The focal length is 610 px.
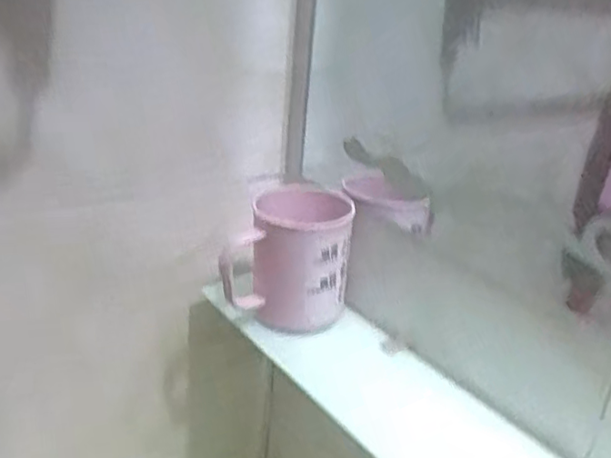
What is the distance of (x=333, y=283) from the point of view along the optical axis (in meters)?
0.502

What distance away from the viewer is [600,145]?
1.012 metres

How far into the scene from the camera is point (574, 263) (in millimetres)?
1044

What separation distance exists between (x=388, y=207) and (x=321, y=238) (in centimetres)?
7.2

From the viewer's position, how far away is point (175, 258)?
0.564m

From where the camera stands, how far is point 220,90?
16.02 inches

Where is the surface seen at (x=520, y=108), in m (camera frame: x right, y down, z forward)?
(0.309, -0.173, 0.883)

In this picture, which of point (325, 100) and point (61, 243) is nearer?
point (61, 243)

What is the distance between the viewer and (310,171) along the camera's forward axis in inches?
24.92

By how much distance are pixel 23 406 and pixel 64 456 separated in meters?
0.080

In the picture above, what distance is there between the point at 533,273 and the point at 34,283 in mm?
825

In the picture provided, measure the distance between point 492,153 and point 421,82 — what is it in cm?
22.3

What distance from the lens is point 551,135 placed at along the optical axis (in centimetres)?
94.3

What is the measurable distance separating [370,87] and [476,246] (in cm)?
43.3

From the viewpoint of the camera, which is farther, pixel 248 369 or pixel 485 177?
pixel 485 177

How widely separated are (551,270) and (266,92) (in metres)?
0.739

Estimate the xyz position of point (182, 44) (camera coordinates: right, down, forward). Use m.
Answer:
(-0.060, -0.089, 0.297)

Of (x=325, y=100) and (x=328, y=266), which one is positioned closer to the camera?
(x=328, y=266)

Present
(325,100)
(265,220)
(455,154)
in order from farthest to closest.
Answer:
1. (455,154)
2. (325,100)
3. (265,220)

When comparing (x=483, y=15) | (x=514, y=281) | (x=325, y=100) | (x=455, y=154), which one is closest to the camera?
(x=325, y=100)

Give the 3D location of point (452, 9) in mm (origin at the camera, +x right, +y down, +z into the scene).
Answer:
(169, -253, 708)

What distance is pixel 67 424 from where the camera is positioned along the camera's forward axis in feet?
1.844

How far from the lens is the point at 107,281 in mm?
543
